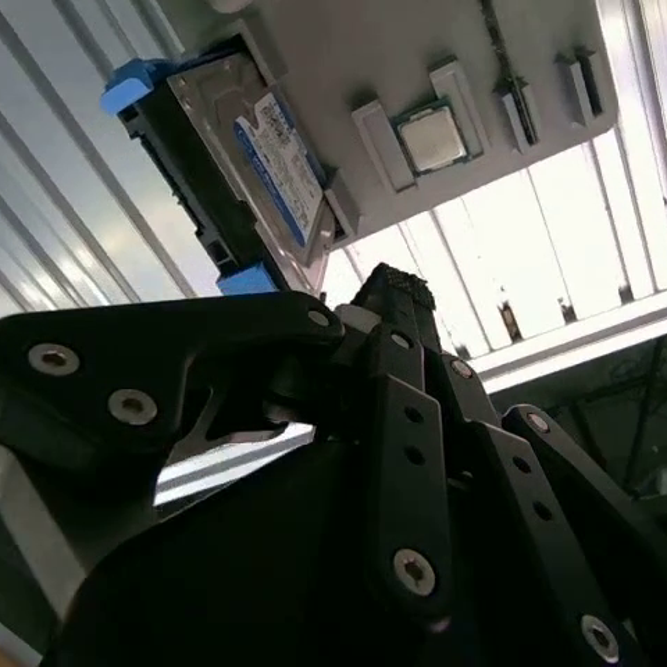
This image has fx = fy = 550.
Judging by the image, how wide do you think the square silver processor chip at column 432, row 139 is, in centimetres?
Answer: About 3.2 cm across.
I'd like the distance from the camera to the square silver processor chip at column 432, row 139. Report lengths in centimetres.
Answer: Looks like 31.6 cm.
